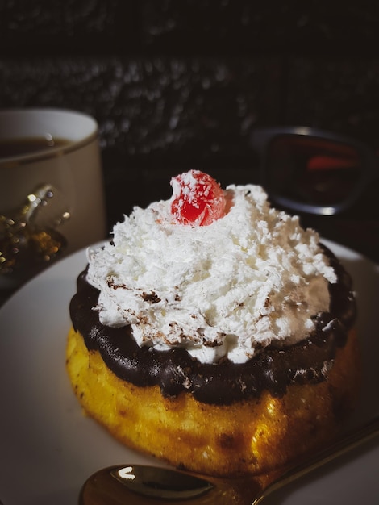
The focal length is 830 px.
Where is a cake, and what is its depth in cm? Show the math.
Location: (214, 332)
Endpoints: (114, 235), (330, 439)
Span in pixels = √((330 - 114)² + (439 - 235)²) = 297 px
Actual span ≈ 9.5 cm
Distance from the camera = focal length · actual span / span in pixels = 830 · 9.5 / 297 = 26.5 cm
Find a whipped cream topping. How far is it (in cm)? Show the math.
Location: (213, 279)
Endpoints: (87, 279), (334, 279)
Span in pixels = 334 - 87 = 247 px
Actual span ≈ 8.0 cm
Distance from the camera = focal length · actual span / span in pixels = 830 · 8.0 / 247 = 26.9 cm
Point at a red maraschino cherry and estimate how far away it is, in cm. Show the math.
Location: (197, 198)
Endpoints: (175, 177), (218, 219)
Span in pixels = √((218 - 175)² + (219 - 177)²) = 60 px
Actual span ≈ 2.1 cm
Distance from the camera = focal length · actual span / span in pixels = 830 · 2.1 / 60 = 29.1 cm
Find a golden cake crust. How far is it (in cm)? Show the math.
Location: (211, 423)
Endpoints: (83, 408), (339, 423)
Span in pixels = √((339 - 83)² + (423 - 408)²) = 256 px
Actual span ≈ 8.2 cm
Distance from the camera = focal length · actual span / span in pixels = 830 · 8.2 / 256 = 26.6 cm
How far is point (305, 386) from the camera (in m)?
0.267
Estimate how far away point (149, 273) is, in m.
0.270
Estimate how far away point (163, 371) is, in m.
0.262
